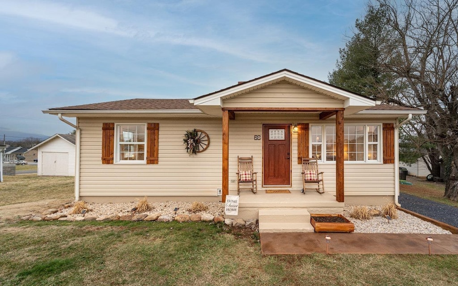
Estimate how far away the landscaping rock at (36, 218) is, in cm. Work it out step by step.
Edge pixels: (29, 219), (43, 219)
Actual span: about 31.6 cm
Span in pixels = 43 - 29 = 14 px
Focal length: about 190 px
Depth = focal length * actual span / span in pixels = 190 * 31.6 / 14 = 428.9 cm
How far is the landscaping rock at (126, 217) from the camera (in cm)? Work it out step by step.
Edge pixels: (119, 217), (132, 217)
Actual span: about 31.0 cm
Span in pixels = 132 - 119 = 13 px
Depth = focal length * actual span / span in pixels = 190 * 31.0 / 13 = 453.1 cm
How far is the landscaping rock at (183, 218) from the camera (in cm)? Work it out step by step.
Edge pixels: (174, 218), (189, 217)
Actual span: about 35.4 cm
Span in pixels = sqrt((189 - 174)^2 + (218 - 217)^2) = 15 px
Depth = focal length * actual span / span in pixels = 190 * 35.4 / 15 = 448.4 cm
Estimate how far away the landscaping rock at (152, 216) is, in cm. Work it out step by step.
Edge pixels: (144, 218), (160, 216)
Actual span: about 37.6 cm
Span in pixels = sqrt((160 - 144)^2 + (218 - 216)^2) = 16 px
Depth = focal length * actual span / span in pixels = 190 * 37.6 / 16 = 446.5 cm
